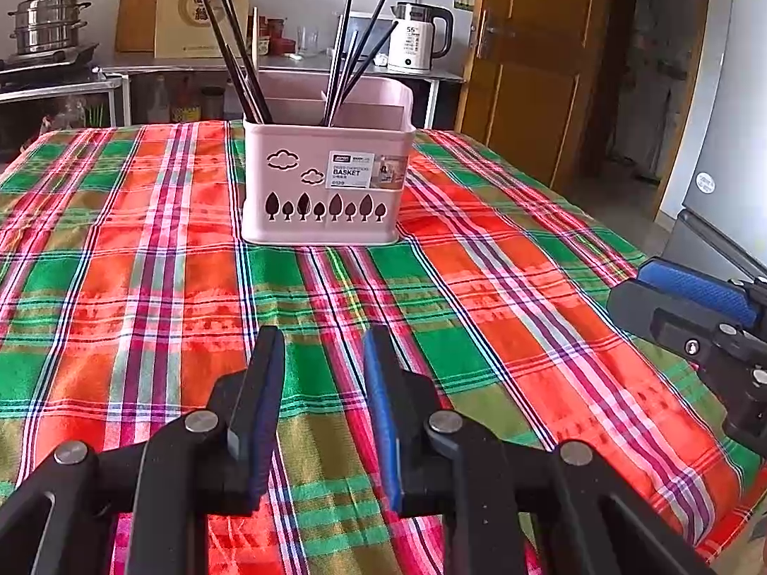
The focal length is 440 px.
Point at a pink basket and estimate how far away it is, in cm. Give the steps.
Location: (318, 186)
Edges: (246, 157), (406, 165)
Span in pixels = √((406 - 246)² + (165 - 157)²) = 160 px
Real span ≈ 13.7 cm
Distance = focal length · real span / span in pixels = 440 · 13.7 / 160 = 37.7 cm
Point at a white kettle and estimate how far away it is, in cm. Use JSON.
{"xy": [412, 51], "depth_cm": 131.4}
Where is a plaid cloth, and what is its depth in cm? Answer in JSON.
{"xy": [87, 304], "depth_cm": 28.3}
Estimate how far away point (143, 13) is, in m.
1.368
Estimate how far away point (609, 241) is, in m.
0.447
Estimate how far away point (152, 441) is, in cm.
7.0
